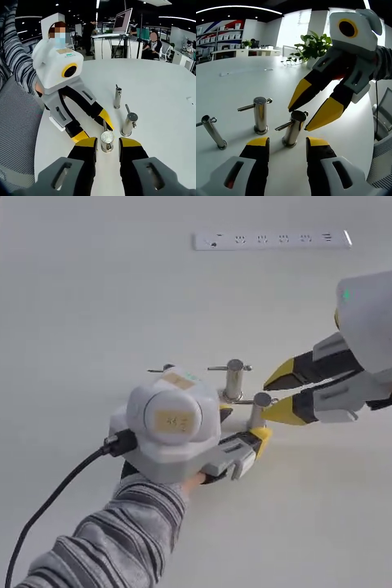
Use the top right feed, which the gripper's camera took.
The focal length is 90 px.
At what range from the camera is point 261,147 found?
76 mm

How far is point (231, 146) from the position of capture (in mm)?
101

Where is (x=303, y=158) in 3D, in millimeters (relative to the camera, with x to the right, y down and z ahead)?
(18, 98, 121)

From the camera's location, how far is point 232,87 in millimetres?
246

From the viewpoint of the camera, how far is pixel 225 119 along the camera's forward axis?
13.9 cm

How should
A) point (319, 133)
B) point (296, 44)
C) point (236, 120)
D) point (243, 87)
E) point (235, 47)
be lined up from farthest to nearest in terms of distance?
point (235, 47), point (296, 44), point (243, 87), point (319, 133), point (236, 120)

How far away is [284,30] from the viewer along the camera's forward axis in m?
3.32

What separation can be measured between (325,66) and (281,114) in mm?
137

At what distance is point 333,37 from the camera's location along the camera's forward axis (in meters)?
0.11

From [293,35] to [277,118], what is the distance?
3973 millimetres

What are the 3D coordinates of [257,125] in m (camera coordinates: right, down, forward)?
(-0.059, 0.045, 0.133)

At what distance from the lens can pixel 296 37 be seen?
3.02 m

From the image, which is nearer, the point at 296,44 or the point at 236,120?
the point at 236,120

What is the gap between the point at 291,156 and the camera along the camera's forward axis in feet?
0.40

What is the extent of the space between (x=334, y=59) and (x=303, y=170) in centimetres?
17.4

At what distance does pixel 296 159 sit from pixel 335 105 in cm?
10.1

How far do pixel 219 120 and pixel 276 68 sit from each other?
45.6cm

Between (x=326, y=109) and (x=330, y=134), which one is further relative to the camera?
(x=330, y=134)

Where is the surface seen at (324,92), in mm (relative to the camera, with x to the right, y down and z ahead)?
(132, -25, 372)

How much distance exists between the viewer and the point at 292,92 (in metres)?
0.30

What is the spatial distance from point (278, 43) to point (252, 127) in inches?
182.25

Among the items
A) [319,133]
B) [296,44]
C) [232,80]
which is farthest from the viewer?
[296,44]

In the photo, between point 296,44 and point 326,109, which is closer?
point 326,109
